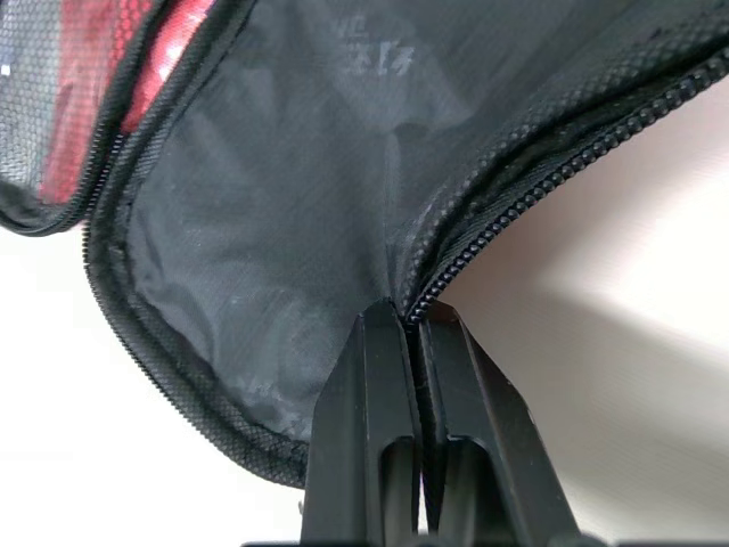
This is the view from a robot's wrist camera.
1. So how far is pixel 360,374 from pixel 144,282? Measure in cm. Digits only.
10.1
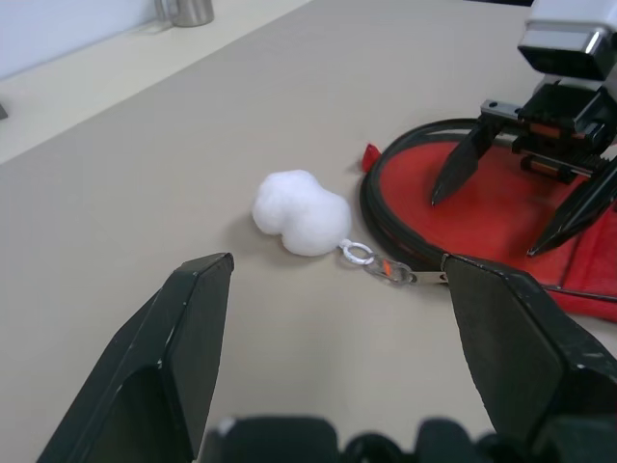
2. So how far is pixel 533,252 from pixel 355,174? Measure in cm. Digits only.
14.9
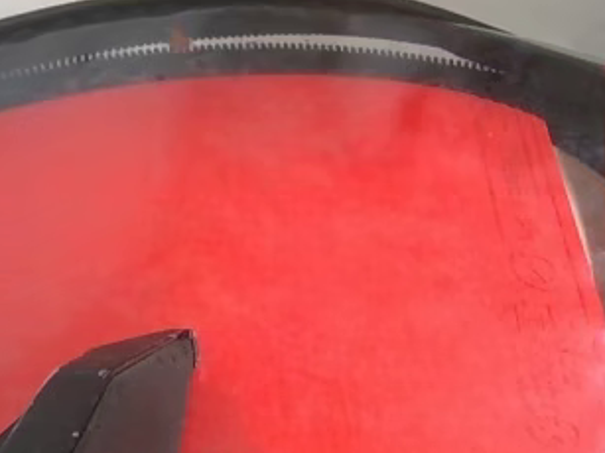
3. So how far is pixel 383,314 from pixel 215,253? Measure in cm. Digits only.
3.0
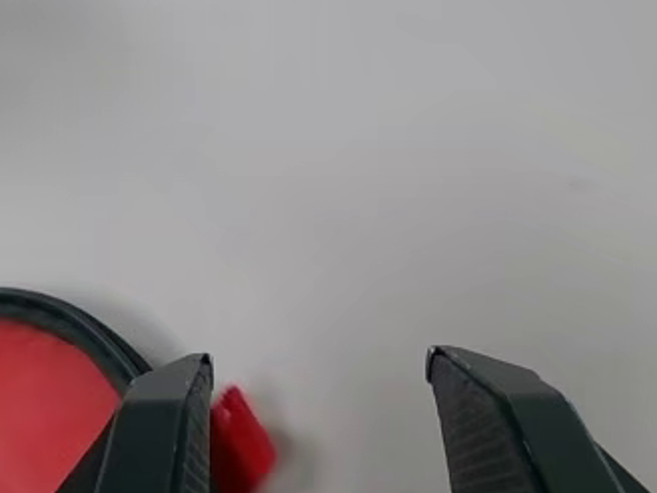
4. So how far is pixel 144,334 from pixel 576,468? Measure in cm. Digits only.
11.5
